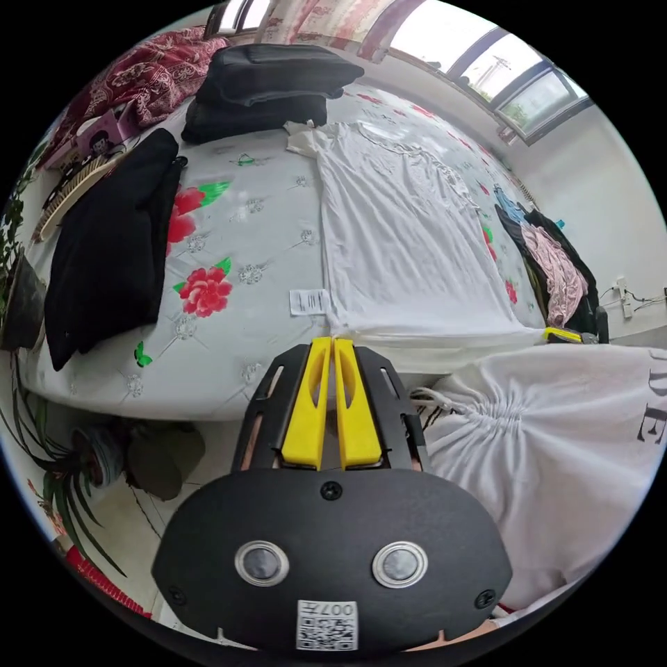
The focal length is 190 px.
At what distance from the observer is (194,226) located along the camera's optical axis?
0.244 m

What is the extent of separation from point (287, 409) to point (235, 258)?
0.271m

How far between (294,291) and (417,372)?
0.233m

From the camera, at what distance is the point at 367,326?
0.290m

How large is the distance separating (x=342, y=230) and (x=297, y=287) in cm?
14.3

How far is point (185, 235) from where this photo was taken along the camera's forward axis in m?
0.238

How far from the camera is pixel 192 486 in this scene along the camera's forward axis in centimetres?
77.0

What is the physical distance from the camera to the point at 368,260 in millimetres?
321

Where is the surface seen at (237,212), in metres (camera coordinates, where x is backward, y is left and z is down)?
(-0.269, 0.168, -0.218)

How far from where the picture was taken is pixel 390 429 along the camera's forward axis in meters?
0.069

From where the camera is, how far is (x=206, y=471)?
0.823 m

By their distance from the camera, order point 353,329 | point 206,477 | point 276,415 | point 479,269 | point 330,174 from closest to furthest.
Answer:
point 276,415 < point 353,329 < point 330,174 < point 479,269 < point 206,477

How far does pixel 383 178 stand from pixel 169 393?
0.610m

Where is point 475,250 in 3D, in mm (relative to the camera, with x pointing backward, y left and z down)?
(-430, -390, -248)

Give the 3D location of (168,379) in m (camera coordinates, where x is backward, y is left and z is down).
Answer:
(-0.204, 0.228, 0.054)

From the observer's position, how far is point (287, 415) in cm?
7.3

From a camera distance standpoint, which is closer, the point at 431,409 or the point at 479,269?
the point at 431,409

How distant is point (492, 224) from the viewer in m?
0.516

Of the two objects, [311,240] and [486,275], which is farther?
[486,275]

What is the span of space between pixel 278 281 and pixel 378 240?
0.202 metres

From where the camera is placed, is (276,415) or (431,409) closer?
(276,415)

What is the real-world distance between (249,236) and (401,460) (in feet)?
1.103

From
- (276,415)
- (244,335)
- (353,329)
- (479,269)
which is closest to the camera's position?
(276,415)
